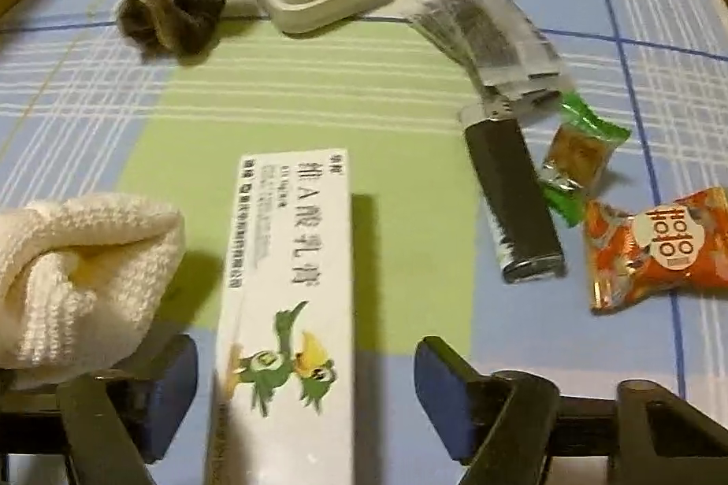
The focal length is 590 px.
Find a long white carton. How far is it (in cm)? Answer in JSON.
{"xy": [283, 453], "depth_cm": 12.0}
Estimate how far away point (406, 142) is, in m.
0.238
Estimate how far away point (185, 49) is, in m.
0.286
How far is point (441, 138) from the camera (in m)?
0.238
